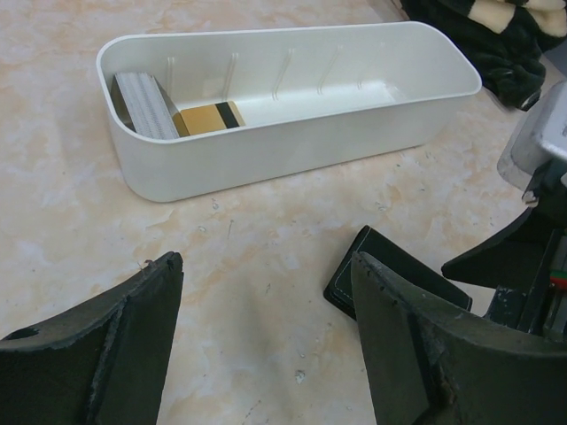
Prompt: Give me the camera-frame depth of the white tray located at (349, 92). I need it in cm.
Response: around 42.7 cm

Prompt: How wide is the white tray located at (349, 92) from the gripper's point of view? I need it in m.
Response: around 0.121 m

